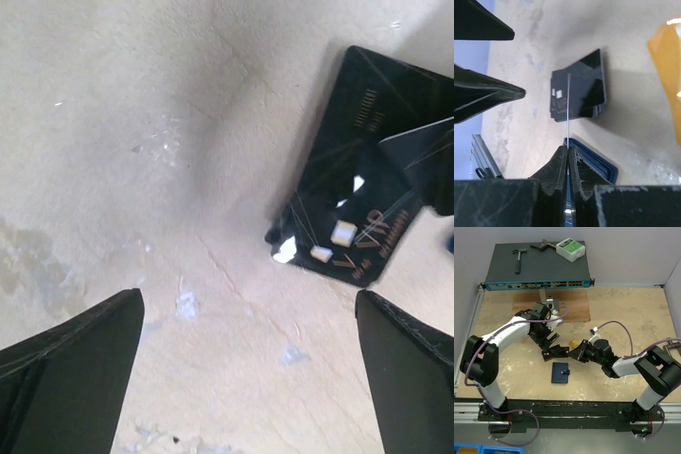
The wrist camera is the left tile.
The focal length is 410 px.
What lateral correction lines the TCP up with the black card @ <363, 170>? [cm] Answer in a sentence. The left/right displacement of the black card @ <363, 170> relative to the tool tip is 4.8 centimetres right.
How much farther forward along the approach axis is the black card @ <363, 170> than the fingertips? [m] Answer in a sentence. Ignoring sideways offset, the black card @ <363, 170> is ahead of the fingertips along the approach axis by 0.052 metres.
